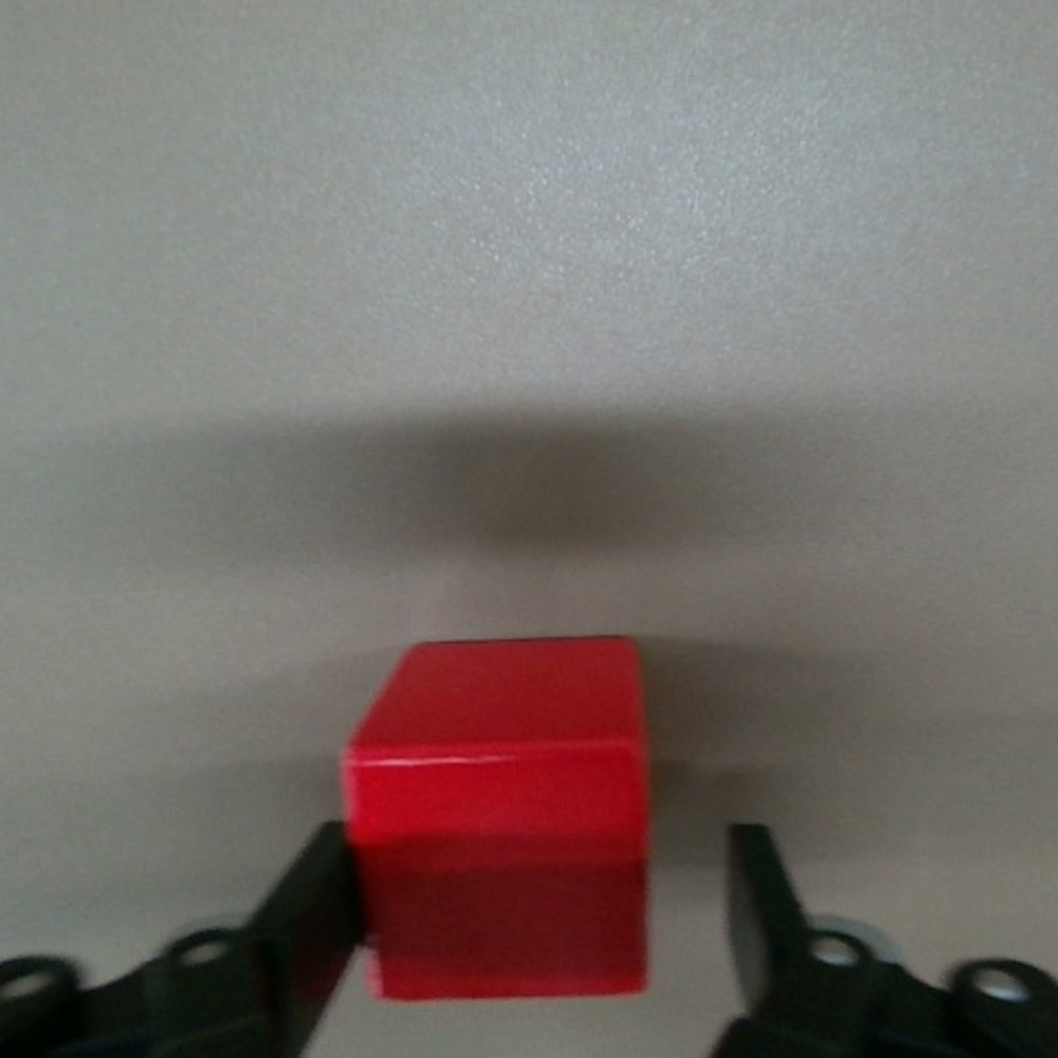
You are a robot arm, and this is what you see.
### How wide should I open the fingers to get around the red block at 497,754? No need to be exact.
Roughly 47 millimeters.

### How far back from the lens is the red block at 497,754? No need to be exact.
It's about 133 millimeters away.

